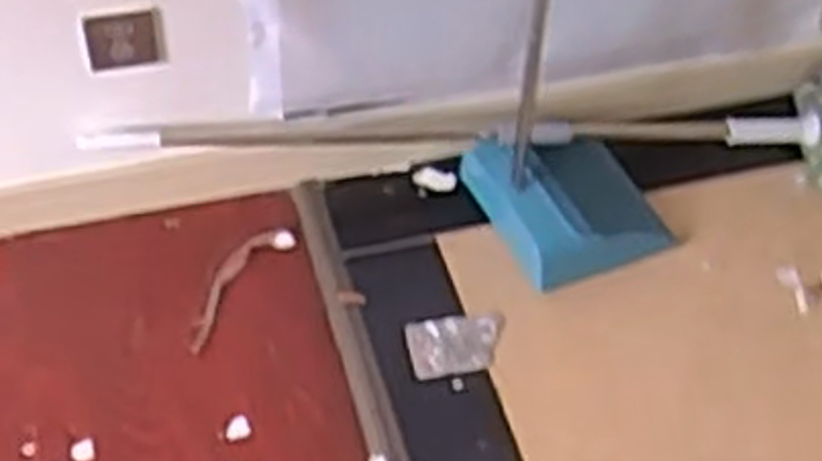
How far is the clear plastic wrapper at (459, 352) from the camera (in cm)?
172.1
